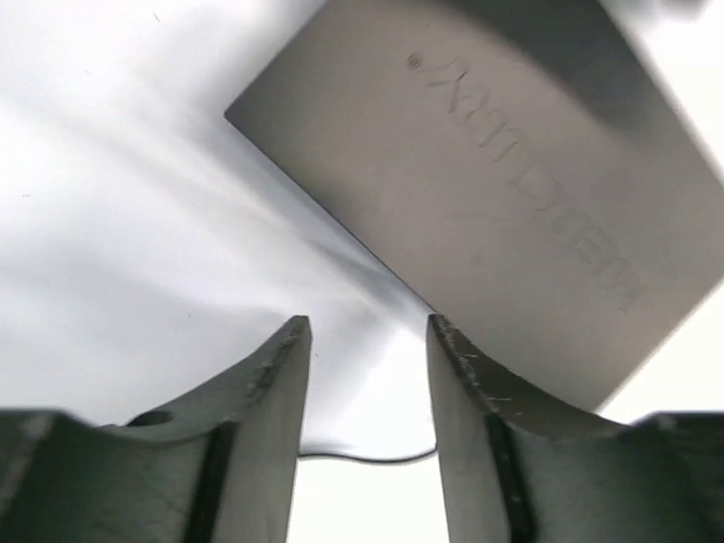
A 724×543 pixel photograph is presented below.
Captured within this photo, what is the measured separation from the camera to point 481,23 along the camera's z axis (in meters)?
0.137

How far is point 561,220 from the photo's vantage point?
156 millimetres

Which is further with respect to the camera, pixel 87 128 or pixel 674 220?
pixel 674 220

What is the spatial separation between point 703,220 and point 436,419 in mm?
119

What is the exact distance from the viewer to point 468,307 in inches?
6.16

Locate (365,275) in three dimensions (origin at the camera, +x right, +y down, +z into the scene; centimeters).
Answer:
(0.1, 0.1, 16.6)

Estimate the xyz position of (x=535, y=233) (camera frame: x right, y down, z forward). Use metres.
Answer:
(0.055, -0.012, 0.155)

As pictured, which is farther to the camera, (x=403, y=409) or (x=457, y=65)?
(x=403, y=409)

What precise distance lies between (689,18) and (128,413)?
23.4 cm

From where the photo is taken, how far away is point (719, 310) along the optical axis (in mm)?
202

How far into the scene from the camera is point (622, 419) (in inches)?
8.07

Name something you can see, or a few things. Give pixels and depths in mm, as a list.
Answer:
- black box (496, 179): 148 mm

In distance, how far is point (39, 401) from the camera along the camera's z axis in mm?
154

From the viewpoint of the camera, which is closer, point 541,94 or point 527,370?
point 541,94

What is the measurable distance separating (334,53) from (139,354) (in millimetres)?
109

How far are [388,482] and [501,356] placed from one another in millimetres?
68

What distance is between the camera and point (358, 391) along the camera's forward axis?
6.91 inches

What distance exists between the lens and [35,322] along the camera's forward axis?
14.8 centimetres
